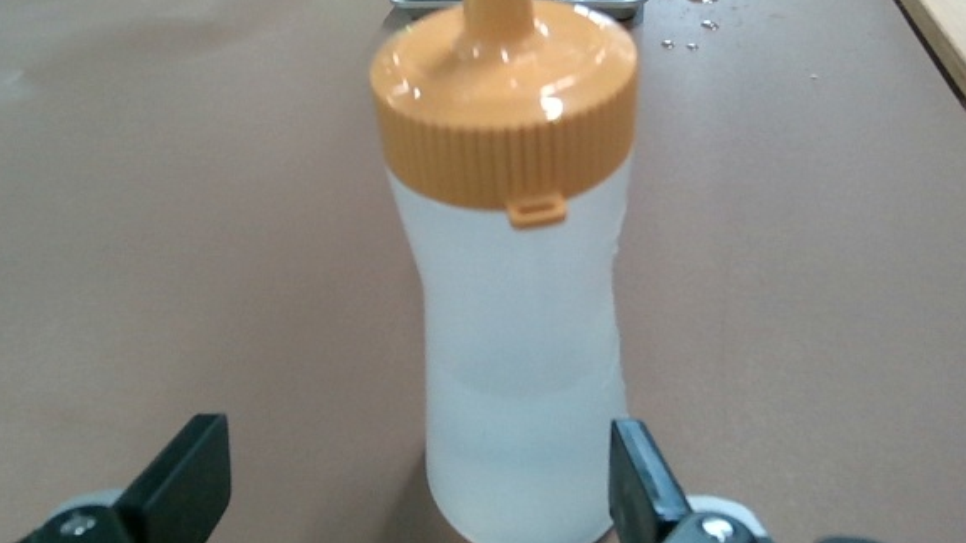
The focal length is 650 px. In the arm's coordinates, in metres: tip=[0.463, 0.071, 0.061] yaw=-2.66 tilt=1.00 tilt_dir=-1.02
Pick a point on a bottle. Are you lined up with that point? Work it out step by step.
Bottle: pixel (513, 295)
Where the gripper would land if it went straight down: (457, 541)
Error right in the picture ≈ 0.026 m
Error up in the picture ≈ 0.002 m
Picture right, in the arm's axes = (cos(yaw), sin(yaw)) = (cos(-2.66), sin(-2.66)) = (-0.886, -0.463)
Picture up, in the arm's axes = (-sin(yaw), cos(yaw)) = (0.463, -0.886)
Move = error right · picture right + error up · picture up = 0.026 · (-0.886, -0.463) + 0.002 · (0.463, -0.886) = (-0.022, -0.014) m
New position = tip + move = (0.463, 0.071) + (-0.022, -0.014) = (0.441, 0.057) m
Distance to move = √((-0.022)² + (-0.014)²) = 0.026 m
Lined up (within 0.02 m)? 0.026 ≥ 0.02, so no
